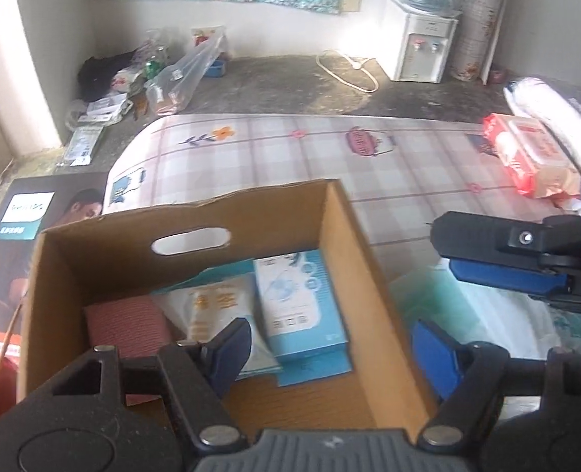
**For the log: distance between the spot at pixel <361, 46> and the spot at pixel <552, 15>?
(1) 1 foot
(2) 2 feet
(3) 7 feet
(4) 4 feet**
4

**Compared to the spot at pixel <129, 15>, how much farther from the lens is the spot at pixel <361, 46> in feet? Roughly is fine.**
1 foot.

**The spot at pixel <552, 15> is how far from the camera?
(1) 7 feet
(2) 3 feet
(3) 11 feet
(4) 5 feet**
4

